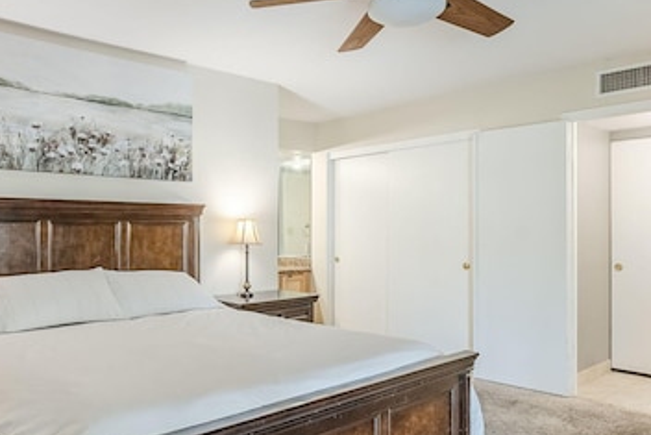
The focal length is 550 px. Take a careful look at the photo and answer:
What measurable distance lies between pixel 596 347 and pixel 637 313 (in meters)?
0.49

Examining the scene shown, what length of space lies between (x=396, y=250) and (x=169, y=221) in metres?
2.39

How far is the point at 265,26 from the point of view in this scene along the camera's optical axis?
11.4ft

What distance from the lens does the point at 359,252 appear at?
579 cm

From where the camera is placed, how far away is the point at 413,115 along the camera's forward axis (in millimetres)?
5368

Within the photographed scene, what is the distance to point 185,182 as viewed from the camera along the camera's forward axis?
4213mm

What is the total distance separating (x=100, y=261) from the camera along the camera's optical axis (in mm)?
3560

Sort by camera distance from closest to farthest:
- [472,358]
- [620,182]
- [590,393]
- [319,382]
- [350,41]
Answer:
[319,382] → [472,358] → [350,41] → [590,393] → [620,182]

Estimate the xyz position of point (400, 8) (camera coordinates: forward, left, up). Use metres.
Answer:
(2.45, -0.32, 0.89)

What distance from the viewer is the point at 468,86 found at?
4.89 m

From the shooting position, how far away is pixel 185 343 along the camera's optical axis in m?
2.47

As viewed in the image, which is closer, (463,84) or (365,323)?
(463,84)

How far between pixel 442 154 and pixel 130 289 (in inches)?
121

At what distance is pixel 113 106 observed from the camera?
3.82 metres

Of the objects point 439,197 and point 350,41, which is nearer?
point 350,41

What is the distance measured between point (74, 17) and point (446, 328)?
12.6ft

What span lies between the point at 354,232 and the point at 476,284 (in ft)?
4.97

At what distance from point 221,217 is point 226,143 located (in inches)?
23.8

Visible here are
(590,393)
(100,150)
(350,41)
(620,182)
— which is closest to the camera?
(350,41)

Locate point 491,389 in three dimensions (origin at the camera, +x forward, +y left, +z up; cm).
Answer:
(442, -133, -140)

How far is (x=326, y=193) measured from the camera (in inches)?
238

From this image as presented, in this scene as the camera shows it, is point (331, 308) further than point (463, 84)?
Yes

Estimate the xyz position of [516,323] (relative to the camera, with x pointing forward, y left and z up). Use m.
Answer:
(4.52, -1.55, -0.87)
